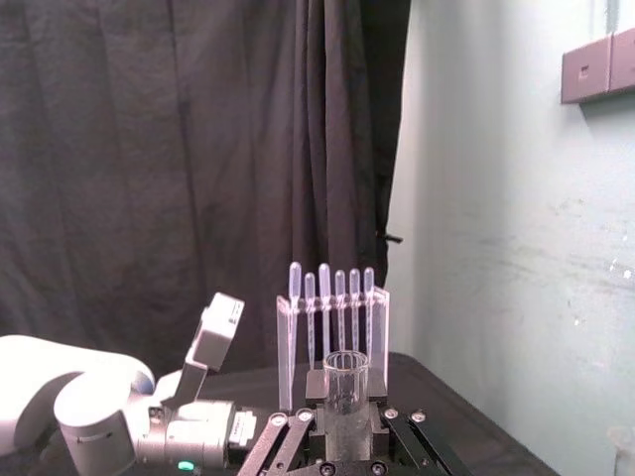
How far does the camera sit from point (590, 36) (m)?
0.678 m
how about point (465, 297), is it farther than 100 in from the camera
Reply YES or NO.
NO
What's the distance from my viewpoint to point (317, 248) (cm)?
105.1 cm
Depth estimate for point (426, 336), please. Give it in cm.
127.8 cm
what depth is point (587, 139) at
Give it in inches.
27.3 in
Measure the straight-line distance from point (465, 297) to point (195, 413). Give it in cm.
86.8 cm
